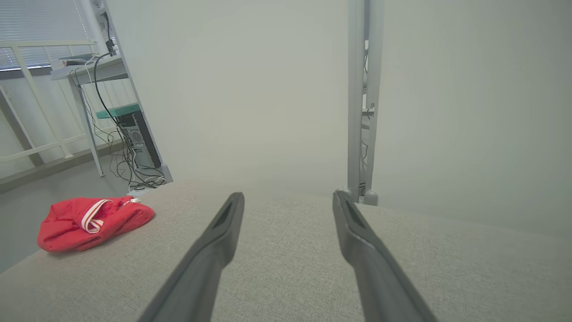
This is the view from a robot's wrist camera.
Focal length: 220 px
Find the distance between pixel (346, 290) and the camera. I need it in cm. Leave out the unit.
24.2
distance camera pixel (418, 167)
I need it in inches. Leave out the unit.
22.8
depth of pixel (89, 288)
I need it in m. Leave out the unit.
0.292
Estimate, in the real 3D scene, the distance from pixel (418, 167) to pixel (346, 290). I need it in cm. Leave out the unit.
46.9
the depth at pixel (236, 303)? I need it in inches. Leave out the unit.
9.6
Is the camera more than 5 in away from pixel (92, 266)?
yep
